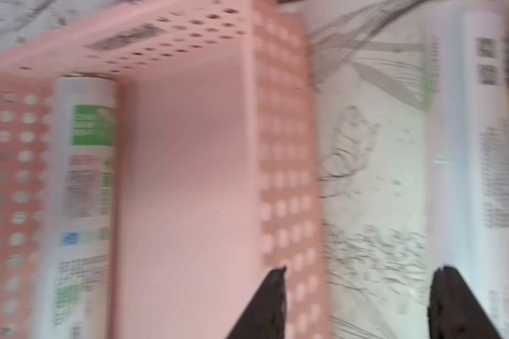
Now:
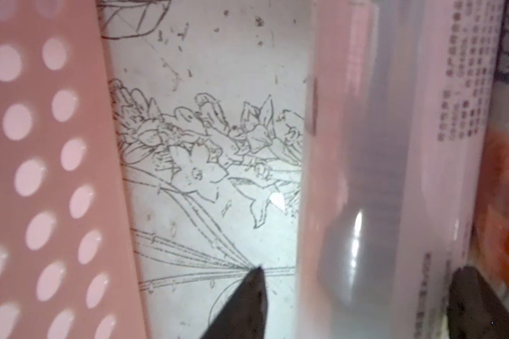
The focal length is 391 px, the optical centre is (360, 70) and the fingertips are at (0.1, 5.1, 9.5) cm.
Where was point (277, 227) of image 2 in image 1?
[414, 312]
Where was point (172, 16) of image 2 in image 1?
[353, 183]
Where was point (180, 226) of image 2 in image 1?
[356, 313]
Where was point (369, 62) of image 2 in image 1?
[449, 192]
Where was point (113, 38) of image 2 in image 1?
[324, 197]
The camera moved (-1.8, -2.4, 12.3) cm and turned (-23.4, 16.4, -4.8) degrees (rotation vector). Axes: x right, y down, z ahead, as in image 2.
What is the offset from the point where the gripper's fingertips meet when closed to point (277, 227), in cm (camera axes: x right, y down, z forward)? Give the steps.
Match in image 1: (414, 312)
Lens distortion: small, but non-square pixels can throw off triangulation
Depth: about 14.4 cm
Right of the camera: about -3.1 cm
Down from the camera: about 5.4 cm
From the fingertips = (right, down, depth) - fingertips = (-3.1, 5.4, 14.4) - (0.1, 5.1, 9.5) = (-3.2, 0.3, 4.9) cm
Is that point where the fingertips would close? no
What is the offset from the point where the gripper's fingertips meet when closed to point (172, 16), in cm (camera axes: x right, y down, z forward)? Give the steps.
Match in image 1: (353, 183)
Lens distortion: small
With the camera's turn undone = (353, 183) rotated by (23.4, -16.4, 4.8) degrees = (235, 15)
Disparity in x = 235 - 172 = 63 px
Pixels from centre = 235 - 360 = -125 px
Depth = (focal length * move right - pixels from centre * move ahead) / disparity = (391 * (-1.8) - (-125) * 12.3) / 63 = (-703.8 - (-1537.5)) / 63 = 833.7 / 63 = 13.2 cm
Right of the camera = (x - centre x) * depth / focal length = (172 - 360) * 13.2 / 391 = -6.3 cm
Down from the camera = (y - centre y) * depth / focal length = (16 - 70) * 13.2 / 391 = -1.8 cm
From the fingertips = (right, down, depth) - fingertips = (-6.3, -1.8, 13.2) - (0.1, 5.1, 9.5) = (-6.4, -6.9, 3.7) cm
Is that point where the fingertips would close? no
